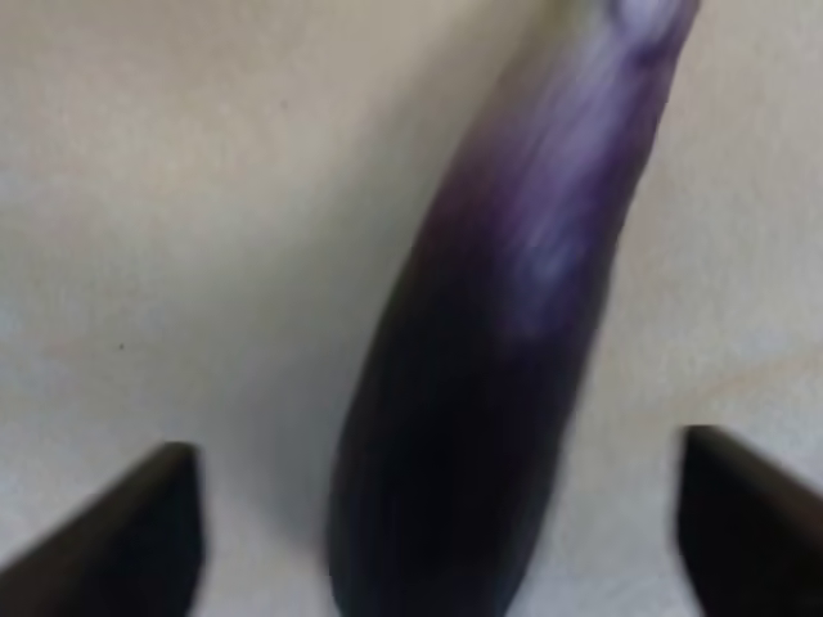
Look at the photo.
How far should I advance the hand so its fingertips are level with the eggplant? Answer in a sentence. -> The approach-axis offset between the TCP and the eggplant is 0.8 in.
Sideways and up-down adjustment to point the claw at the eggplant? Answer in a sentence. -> The sideways and vertical offset from the gripper's axis to the eggplant is 0.1 in left and 0.8 in down.
